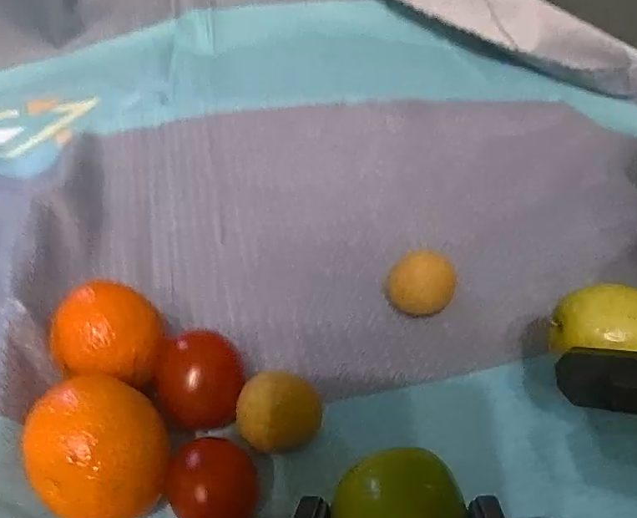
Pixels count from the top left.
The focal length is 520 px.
How far is the spot at x=612, y=339 from me, looking through this camera in millimeters? A rough figure will do. Roughly 139 mm.
How much farther off is the spot at x=363, y=67 than the spot at x=336, y=407 in millimeters? A rough figure will do. By about 215 mm.
What distance is the spot at x=338, y=381 from the camera at in millimeters? A rough figure will do. Depth: 180 mm.
The spot at x=290, y=174 and the spot at x=338, y=381: distance in millimeters? A rough figure will do. Looks like 114 mm.
the depth at the spot at x=27, y=179 in millimeters? A rough figure will do. 240 mm from the camera.
Tell me the distance from the viewpoint to the spot at x=290, y=174. Use millimeters. A rough figure will do. 252 mm or so.
Let me know the depth of the spot at x=11, y=438. Use millimeters. A rough figure will do. Approximately 133 mm.
